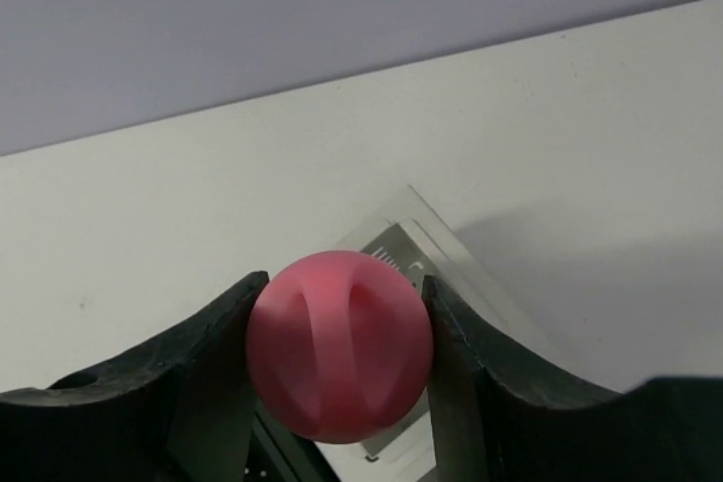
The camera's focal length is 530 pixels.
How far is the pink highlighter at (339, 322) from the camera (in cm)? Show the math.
True span ≈ 4.3 cm
Opposite edges: (339, 251), (339, 442)
Span in pixels = 442 - 251 = 191 px
Distance from the camera = focal length * true span / span in pixels = 530 * 4.3 / 191 = 11.9 cm
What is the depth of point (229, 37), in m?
0.355
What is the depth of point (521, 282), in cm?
35.6
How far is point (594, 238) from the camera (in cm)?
35.4
